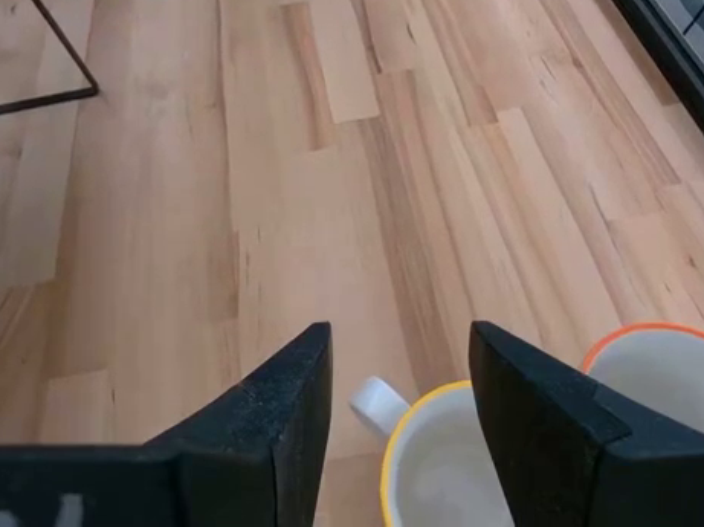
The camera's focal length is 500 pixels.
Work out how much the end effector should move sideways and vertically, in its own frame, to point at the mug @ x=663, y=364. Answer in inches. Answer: right: 5.2, down: 2.9
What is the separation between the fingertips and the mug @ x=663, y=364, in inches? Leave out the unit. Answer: 7.3
